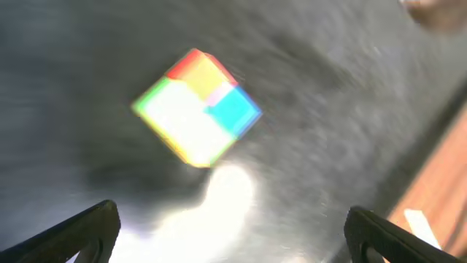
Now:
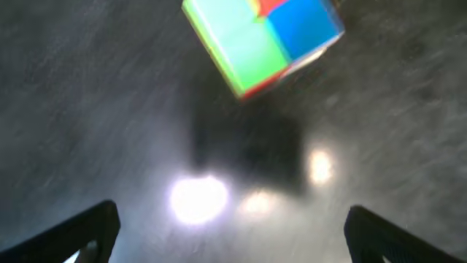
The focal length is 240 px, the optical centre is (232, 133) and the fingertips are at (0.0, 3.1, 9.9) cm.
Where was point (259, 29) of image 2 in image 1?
[209, 118]
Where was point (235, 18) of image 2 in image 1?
[190, 114]
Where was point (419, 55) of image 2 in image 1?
[293, 102]
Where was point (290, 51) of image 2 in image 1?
[231, 128]
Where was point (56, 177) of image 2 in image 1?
out of view
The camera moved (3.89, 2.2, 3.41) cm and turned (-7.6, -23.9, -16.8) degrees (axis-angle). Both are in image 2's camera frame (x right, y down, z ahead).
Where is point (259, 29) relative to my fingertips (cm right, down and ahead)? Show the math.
Same point in image 1: (209, 118)
Lens distortion: small
With the camera's turn undone = (209, 118) rotated by (7.6, 23.9, 16.8) degrees = (322, 93)
Shift in y = 93 − 29 = 64 px
Pixels from centre = 93 − 133 = -40 px
Depth = (focal length × move down − pixels from centre × move ahead) ÷ shift = (240 × 2.2 − (-40) × 3.41) ÷ 64 = (528 − (-136.4)) ÷ 64 = 664.4 ÷ 64 = 10.4 cm
Right of the camera = (x − centre x) × depth ÷ focal length = (259 − 232) × 10.4 ÷ 240 = 1.2 cm
Down from the camera = (y − centre y) × depth ÷ focal length = (29 − 133) × 10.4 ÷ 240 = -4.5 cm
Offset = (right, down, depth) − fingertips = (1.2, -4.5, 10.4) − (0.0, 3.1, 9.9) = (1.2, -7.6, 0.5) cm
Between the fingers? no
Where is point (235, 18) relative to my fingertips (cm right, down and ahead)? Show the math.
Same point in image 1: (190, 114)
Lens distortion: small
With the camera's turn undone = (190, 114) rotated by (7.6, 23.9, 16.8) degrees = (303, 84)
Shift in x = 303 − 235 = 68 px
Pixels from centre = 303 − 232 = 71 px
Depth = (focal length × move right − pixels from centre × move ahead) ÷ shift = (240 × 3.89 − 71 × 3.41) ÷ 68 = (933.6 − 242.11) ÷ 68 = 691.49 ÷ 68 = 10.2 cm
Right of the camera = (x − centre x) × depth ÷ focal length = (235 − 232) × 10.2 ÷ 240 = 0.1 cm
Down from the camera = (y − centre y) × depth ÷ focal length = (18 − 133) × 10.2 ÷ 240 = -4.9 cm
Offset = (right, down, depth) − fingertips = (0.1, -4.9, 10.2) − (0.0, 3.1, 9.9) = (0.1, -8.0, 0.3) cm
Between the fingers? no
